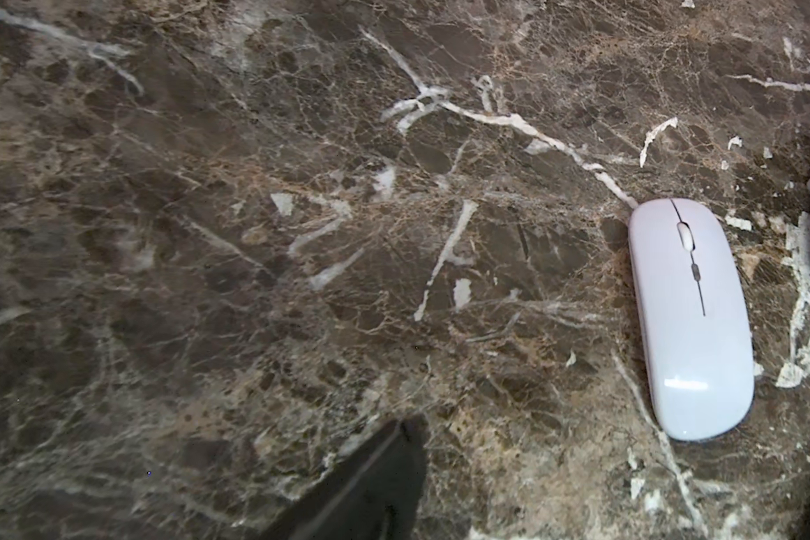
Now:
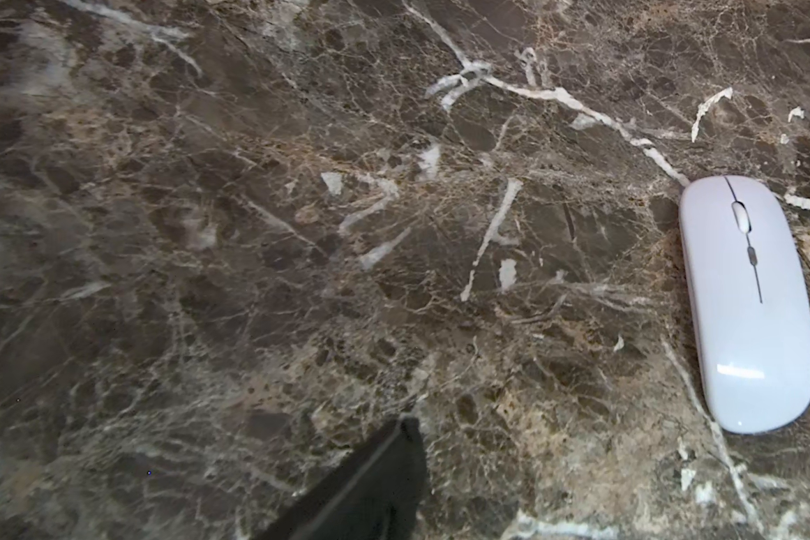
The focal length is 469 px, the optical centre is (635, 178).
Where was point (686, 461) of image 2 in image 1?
[636, 471]
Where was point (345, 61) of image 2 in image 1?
[299, 83]
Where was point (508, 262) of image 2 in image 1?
[463, 282]
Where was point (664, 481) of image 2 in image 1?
[614, 491]
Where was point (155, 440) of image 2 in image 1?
[76, 475]
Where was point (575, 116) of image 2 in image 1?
[530, 141]
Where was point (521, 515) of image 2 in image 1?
[473, 533]
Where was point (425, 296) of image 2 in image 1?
[378, 317]
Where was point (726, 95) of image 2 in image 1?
[672, 124]
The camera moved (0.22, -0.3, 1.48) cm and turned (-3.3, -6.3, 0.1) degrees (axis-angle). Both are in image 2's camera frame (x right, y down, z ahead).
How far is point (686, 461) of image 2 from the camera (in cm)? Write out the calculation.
In image 1: (636, 471)
Lens distortion: small, but non-square pixels can throw off triangulation
Depth by eye: about 20.6 cm
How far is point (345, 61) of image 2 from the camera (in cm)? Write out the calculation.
In image 1: (299, 83)
Lens distortion: small
Corrected for the turn = (299, 83) rotated by (3.3, 6.3, -0.1) degrees = (368, 63)
Disparity in x = 368 - 345 = 23 px
Pixels from centre = 368 - 635 = -267 px
Depth = (focal length * move right - pixels from centre * move ahead) / disparity = (469 * 0.22 - (-267) * 1.48) / 23 = (103.18 - (-395.16)) / 23 = 498.34 / 23 = 21.7 cm
